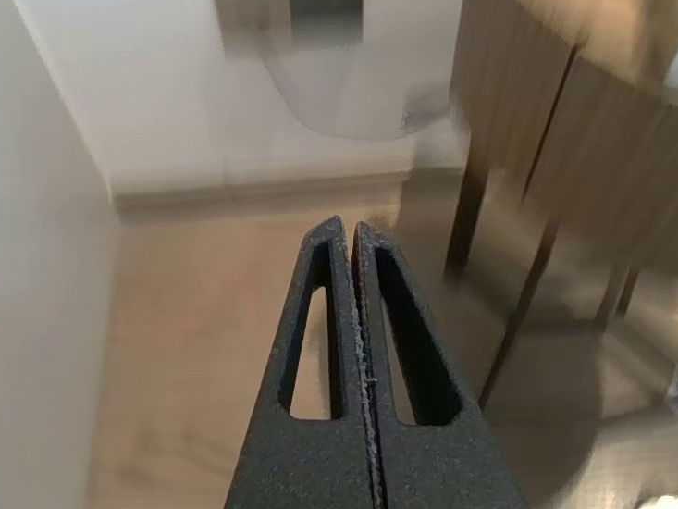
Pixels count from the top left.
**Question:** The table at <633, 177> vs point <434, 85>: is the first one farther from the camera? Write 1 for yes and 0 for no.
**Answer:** 0

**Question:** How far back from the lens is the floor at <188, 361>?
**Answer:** Roughly 842 mm

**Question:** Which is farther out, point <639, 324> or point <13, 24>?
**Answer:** Point <639, 324>

